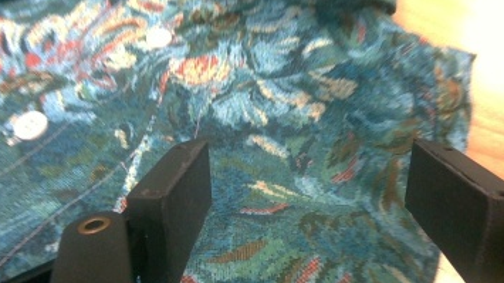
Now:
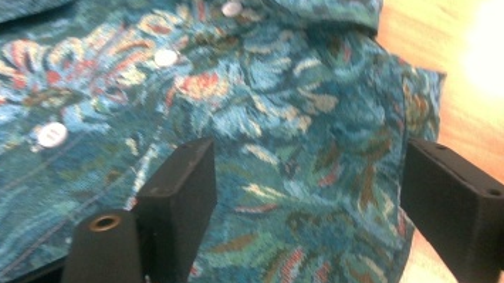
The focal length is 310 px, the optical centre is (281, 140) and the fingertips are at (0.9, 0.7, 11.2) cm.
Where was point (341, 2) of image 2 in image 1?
out of view
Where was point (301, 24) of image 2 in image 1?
out of view
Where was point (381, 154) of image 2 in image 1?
[407, 147]
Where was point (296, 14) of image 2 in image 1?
out of view
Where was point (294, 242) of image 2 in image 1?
[310, 250]
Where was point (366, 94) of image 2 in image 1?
[391, 79]
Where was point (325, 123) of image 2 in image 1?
[342, 110]
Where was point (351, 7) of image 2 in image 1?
out of view
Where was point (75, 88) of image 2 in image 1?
[58, 73]
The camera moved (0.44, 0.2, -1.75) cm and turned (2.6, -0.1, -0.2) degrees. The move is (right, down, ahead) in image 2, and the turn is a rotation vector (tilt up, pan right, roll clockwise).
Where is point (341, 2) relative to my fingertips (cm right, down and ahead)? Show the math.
Match in image 1: out of view, so can't triangulate
Estimated depth ≈ 18.5 cm
Right of the camera = (x - centre x) × depth / focal length = (341 - 281) × 18.5 / 310 = 3.6 cm
Down from the camera = (y - centre y) × depth / focal length = (2 - 140) × 18.5 / 310 = -8.2 cm
Offset = (right, down, depth) - fingertips = (3.6, -8.2, 18.5) - (0.9, 0.7, 11.2) = (2.7, -8.9, 7.3) cm
Would closing now pinch that exact spot? no
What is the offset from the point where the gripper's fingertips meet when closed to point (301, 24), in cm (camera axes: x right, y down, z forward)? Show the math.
Match in image 1: out of view, so can't triangulate
Estimated depth ≈ 18.1 cm
Right of the camera = (x - centre x) × depth / focal length = (301 - 281) × 18.1 / 310 = 1.2 cm
Down from the camera = (y - centre y) × depth / focal length = (24 - 140) × 18.1 / 310 = -6.8 cm
Offset = (right, down, depth) - fingertips = (1.2, -6.8, 18.1) - (0.9, 0.7, 11.2) = (0.3, -7.5, 6.9) cm
Would closing now pinch that exact spot? no
